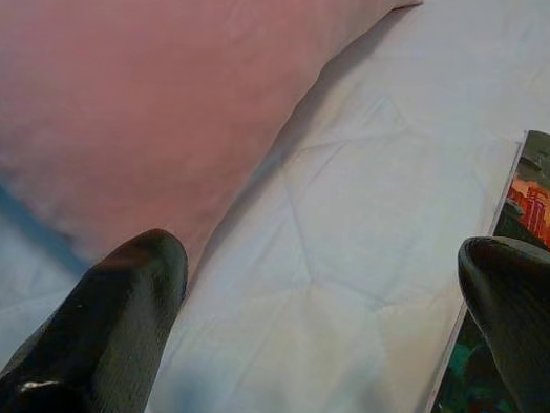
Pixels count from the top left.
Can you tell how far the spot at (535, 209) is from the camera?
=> 8.7 inches
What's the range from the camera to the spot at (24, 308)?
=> 8.2 inches
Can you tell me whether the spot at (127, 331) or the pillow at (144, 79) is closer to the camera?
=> the spot at (127, 331)
